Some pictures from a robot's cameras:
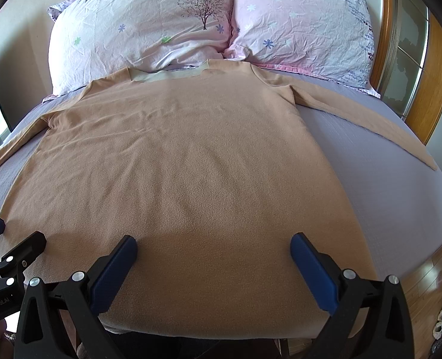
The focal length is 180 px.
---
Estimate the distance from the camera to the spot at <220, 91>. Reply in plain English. The depth is 10.3 inches.
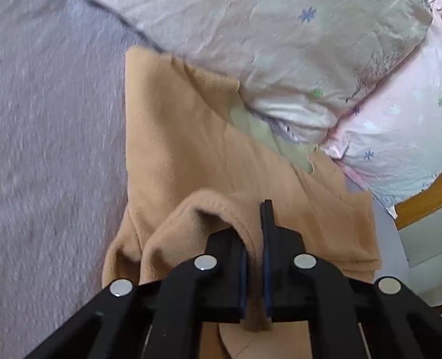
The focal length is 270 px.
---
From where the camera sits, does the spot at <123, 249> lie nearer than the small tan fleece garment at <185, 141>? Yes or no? Yes.
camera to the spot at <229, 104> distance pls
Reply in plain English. The depth is 11.4 inches.
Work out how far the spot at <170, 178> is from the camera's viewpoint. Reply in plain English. Maybe 6.2 inches.
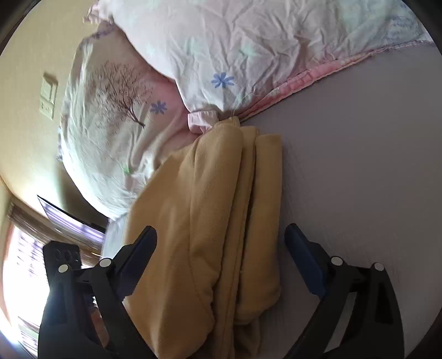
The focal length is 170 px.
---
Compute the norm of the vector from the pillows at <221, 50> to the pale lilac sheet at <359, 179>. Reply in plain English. I'd say 6.5 inches.
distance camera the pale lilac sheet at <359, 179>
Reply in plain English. I'd estimate 3.6 inches.
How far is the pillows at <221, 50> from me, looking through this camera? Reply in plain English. About 5.2 inches from the camera.
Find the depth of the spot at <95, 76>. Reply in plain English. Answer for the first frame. It's 13.1 inches away.
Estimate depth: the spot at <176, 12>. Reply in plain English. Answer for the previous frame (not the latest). It's 8.2 inches away.
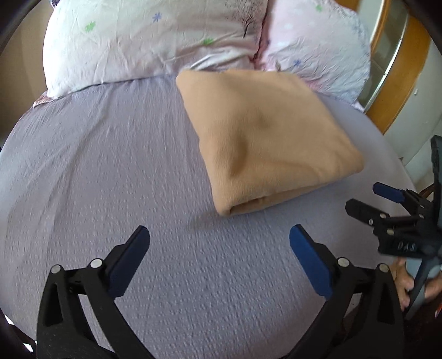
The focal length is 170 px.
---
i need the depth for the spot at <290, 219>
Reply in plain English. Estimated at 5.9 inches.
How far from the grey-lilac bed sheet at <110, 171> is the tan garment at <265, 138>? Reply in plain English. Looks like 6.0 inches.
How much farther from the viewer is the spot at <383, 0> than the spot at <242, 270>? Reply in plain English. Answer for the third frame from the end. The spot at <383, 0> sits 5.8 inches further back.
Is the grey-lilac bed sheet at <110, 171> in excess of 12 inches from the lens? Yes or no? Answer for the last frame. No.
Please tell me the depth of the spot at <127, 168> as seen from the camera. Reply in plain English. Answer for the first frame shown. The camera is 6.1 inches from the spot at <127, 168>.
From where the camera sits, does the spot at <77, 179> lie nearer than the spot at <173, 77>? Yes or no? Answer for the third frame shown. No.
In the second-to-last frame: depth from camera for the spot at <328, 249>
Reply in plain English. The camera is 3.6 inches from the spot at <328, 249>.
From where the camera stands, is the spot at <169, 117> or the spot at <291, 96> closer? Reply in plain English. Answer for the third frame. Closer: the spot at <291, 96>
